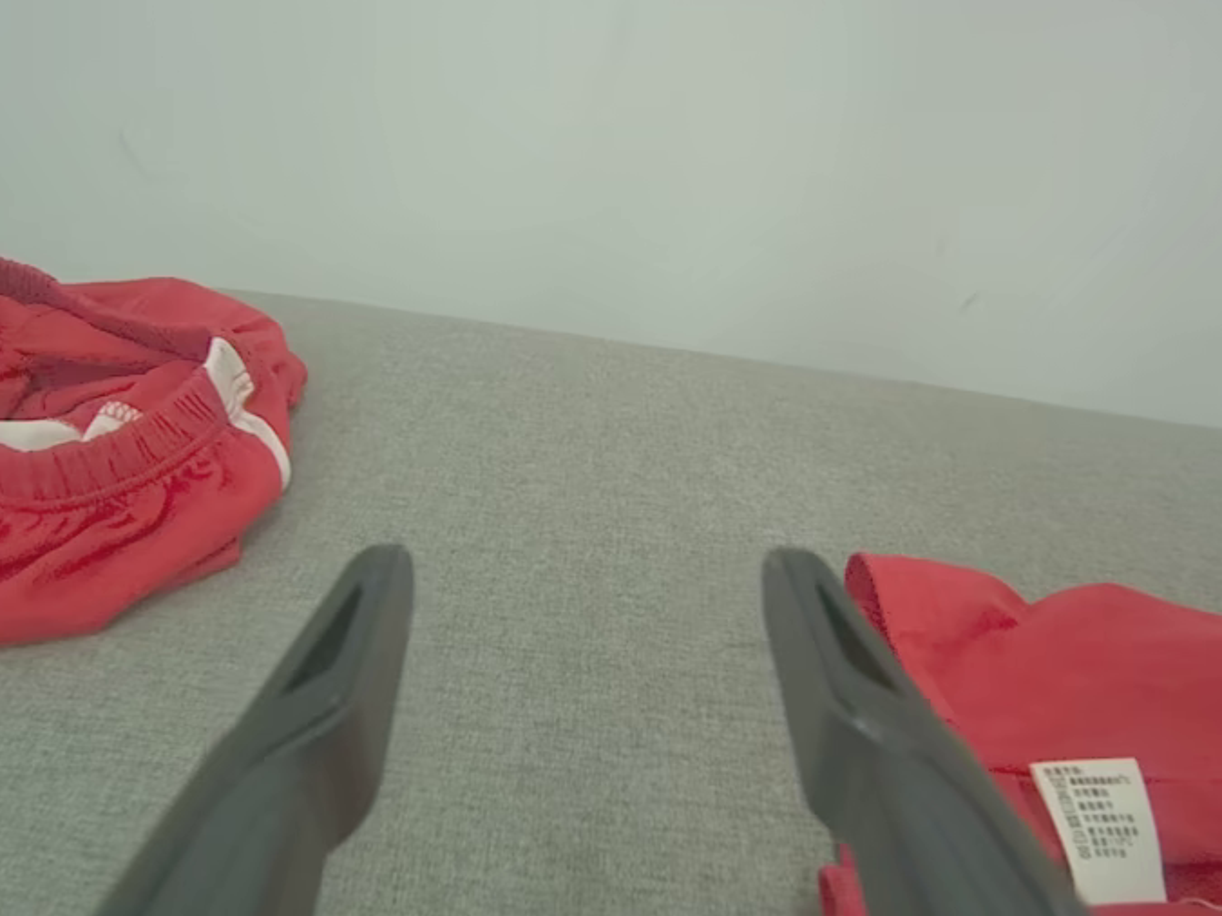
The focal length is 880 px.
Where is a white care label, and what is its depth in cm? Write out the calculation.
Pixel: (1097, 793)
Endpoints: (1084, 760), (1119, 903)
Apparent span = sqrt((1119 - 1084)^2 + (903 - 760)^2) = 147 px
True span: about 3.1 cm
Distance = focal length * true span / apparent span = 880 * 3.1 / 147 = 18.6 cm
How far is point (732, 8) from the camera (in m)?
0.51
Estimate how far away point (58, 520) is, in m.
0.24
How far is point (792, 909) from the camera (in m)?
0.19
